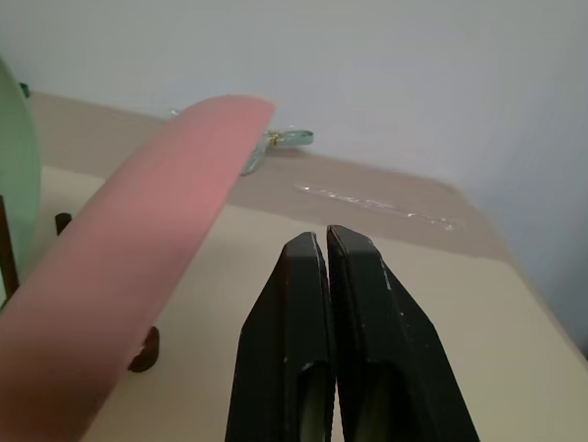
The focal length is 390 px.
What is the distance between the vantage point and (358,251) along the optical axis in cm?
7.9

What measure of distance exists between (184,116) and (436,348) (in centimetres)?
11.7

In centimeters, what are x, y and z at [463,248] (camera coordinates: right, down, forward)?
(20.1, 3.2, 46.5)

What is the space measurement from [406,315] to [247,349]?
28 millimetres

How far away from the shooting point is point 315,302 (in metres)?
0.07

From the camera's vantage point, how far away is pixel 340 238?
8.4 centimetres

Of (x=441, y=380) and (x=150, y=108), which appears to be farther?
(x=150, y=108)

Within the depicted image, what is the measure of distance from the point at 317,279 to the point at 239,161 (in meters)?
0.07

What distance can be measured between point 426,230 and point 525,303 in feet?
0.43

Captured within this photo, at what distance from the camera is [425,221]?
49.9cm

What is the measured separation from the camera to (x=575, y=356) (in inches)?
13.82

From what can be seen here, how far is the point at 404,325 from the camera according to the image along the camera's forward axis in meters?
0.07

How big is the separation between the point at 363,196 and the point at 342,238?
0.44 m

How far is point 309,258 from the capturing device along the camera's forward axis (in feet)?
0.25

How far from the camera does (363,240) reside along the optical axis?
8.4cm

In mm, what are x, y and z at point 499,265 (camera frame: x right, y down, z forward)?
(237, 52, 451)

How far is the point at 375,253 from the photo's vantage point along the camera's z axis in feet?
0.26

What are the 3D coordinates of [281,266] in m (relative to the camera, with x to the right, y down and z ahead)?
(-0.003, 0.009, 0.077)
